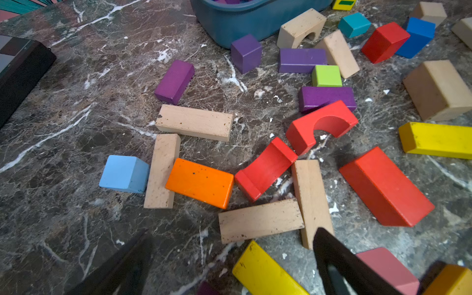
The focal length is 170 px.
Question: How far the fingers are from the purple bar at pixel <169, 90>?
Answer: 18.2 cm

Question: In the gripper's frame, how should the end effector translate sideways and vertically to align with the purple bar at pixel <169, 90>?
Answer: Left: 8.0 cm, then up: 4.8 cm

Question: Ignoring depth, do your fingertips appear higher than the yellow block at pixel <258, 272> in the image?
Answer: Yes

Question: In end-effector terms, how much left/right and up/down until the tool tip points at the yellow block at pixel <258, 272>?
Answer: Right: 2.2 cm, then down: 6.2 cm

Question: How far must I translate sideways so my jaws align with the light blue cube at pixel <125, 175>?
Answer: Left: 10.1 cm

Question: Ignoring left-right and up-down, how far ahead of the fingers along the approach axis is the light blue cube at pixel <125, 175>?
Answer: 6.5 cm

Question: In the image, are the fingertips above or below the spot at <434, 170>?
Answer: Below

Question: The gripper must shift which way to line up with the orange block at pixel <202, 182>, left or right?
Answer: Left

